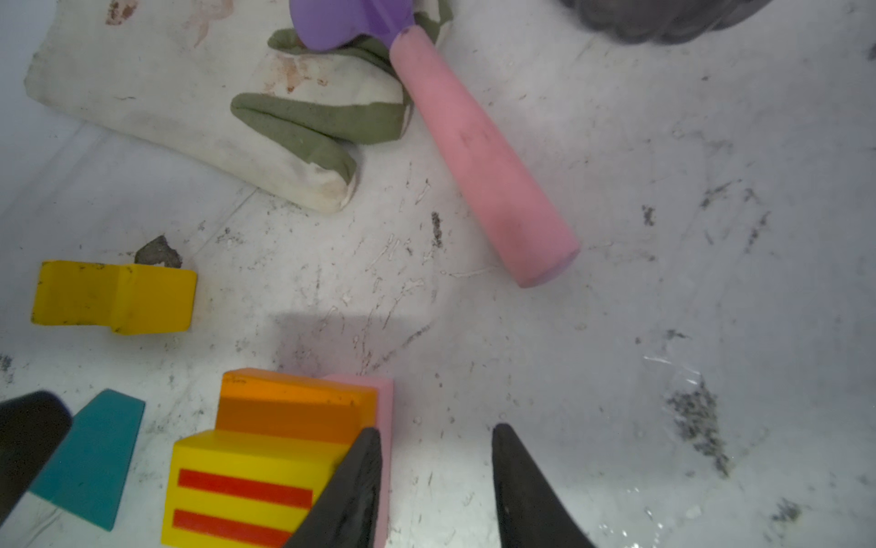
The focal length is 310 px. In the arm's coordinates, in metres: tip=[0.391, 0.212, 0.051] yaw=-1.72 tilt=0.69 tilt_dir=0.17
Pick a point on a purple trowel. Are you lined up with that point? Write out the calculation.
Purple trowel: at (534, 240)
Going straight down, the gripper lands at: (449, 411)
Error right in the picture ≈ 0.035 m
Error up in the picture ≈ 0.059 m
Picture right, in the arm's axes = (cos(yaw), sin(yaw)) = (cos(-1.72), sin(-1.72)) = (-0.149, -0.989)
Picture up, in the arm's axes = (-sin(yaw), cos(yaw)) = (0.989, -0.149)
Move = error right × picture right + error up × picture up = 0.035 × (-0.149, -0.989) + 0.059 × (0.989, -0.149) = (0.053, -0.043) m
New position = tip + move = (0.391, 0.212) + (0.053, -0.043) = (0.444, 0.169) m
Length of the move = √(0.053² + (-0.043)²) = 0.068 m
Lined up (within 0.02 m)? 0.068 ≥ 0.02, so no
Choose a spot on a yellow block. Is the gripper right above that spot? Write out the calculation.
Yellow block: at (138, 299)
Going straight down, the gripper lands at: (449, 411)
Error right in the picture ≈ -0.132 m
Error up in the picture ≈ 0.043 m
Picture right, in the arm's axes = (cos(yaw), sin(yaw)) = (cos(-1.72), sin(-1.72)) = (-0.149, -0.989)
Picture up, in the arm's axes = (-sin(yaw), cos(yaw)) = (0.989, -0.149)
Move = error right × picture right + error up × picture up = -0.132 × (-0.149, -0.989) + 0.043 × (0.989, -0.149) = (0.062, 0.124) m
New position = tip + move = (0.391, 0.212) + (0.062, 0.124) = (0.453, 0.336) m
Length of the move = √(0.062² + 0.124²) = 0.139 m
Lined up (within 0.02 m)? 0.139 ≥ 0.02, so no
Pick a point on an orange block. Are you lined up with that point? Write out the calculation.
Orange block: at (269, 402)
Going straight down, the gripper lands at: (449, 411)
Error right in the picture ≈ -0.060 m
Error up in the picture ≈ 0.007 m
Picture right, in the arm's axes = (cos(yaw), sin(yaw)) = (cos(-1.72), sin(-1.72)) = (-0.149, -0.989)
Picture up, in the arm's axes = (-sin(yaw), cos(yaw)) = (0.989, -0.149)
Move = error right × picture right + error up × picture up = -0.060 × (-0.149, -0.989) + 0.007 × (0.989, -0.149) = (0.016, 0.058) m
New position = tip + move = (0.391, 0.212) + (0.016, 0.058) = (0.407, 0.270) m
Length of the move = √(0.016² + 0.058²) = 0.060 m
Lined up (within 0.02 m)? 0.060 ≥ 0.02, so no
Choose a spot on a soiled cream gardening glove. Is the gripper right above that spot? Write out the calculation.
Soiled cream gardening glove: at (330, 96)
Going straight down, the gripper lands at: (449, 411)
Error right in the picture ≈ -0.056 m
Error up in the picture ≈ 0.136 m
Picture right, in the arm's axes = (cos(yaw), sin(yaw)) = (cos(-1.72), sin(-1.72)) = (-0.149, -0.989)
Picture up, in the arm's axes = (-sin(yaw), cos(yaw)) = (0.989, -0.149)
Move = error right × picture right + error up × picture up = -0.056 × (-0.149, -0.989) + 0.136 × (0.989, -0.149) = (0.143, 0.035) m
New position = tip + move = (0.391, 0.212) + (0.143, 0.035) = (0.534, 0.247) m
Length of the move = √(0.143² + 0.035²) = 0.147 m
Lined up (within 0.02 m)? 0.147 ≥ 0.02, so no
